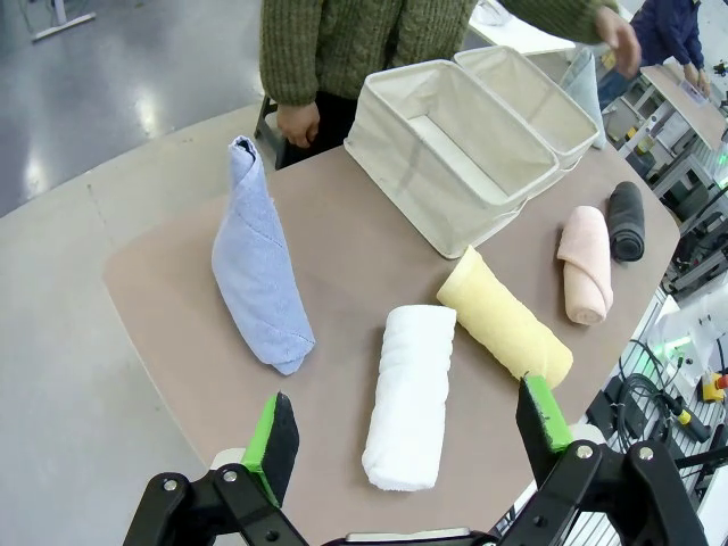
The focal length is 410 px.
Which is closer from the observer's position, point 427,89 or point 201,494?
point 201,494

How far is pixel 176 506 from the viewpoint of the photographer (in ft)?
0.27

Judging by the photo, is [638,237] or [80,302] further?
[80,302]

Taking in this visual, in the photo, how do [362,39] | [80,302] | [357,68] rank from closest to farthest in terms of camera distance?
[362,39] < [357,68] < [80,302]

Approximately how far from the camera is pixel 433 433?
429 millimetres

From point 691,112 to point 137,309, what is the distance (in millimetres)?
2458

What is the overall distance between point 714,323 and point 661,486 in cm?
101.2

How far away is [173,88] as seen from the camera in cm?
183.3

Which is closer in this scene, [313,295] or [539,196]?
[313,295]

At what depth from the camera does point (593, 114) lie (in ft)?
2.82

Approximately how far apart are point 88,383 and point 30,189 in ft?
3.13

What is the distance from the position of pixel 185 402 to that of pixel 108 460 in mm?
970

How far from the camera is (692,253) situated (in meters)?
2.01

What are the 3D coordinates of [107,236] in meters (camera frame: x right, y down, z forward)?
(-0.985, -0.162, 1.386)

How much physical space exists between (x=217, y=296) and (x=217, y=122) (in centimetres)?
157.1

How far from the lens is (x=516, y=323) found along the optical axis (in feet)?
1.69

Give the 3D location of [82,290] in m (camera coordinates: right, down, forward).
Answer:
(-1.019, 0.047, 1.267)

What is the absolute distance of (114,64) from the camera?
1818 mm

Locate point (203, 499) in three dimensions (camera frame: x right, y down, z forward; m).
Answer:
(-0.041, 0.058, 0.092)

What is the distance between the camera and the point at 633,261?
710 millimetres

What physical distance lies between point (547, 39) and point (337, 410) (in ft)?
4.84

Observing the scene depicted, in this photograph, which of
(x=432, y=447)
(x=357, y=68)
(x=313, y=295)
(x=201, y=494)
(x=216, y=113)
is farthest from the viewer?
(x=216, y=113)

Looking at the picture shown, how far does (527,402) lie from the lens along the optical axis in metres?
0.12
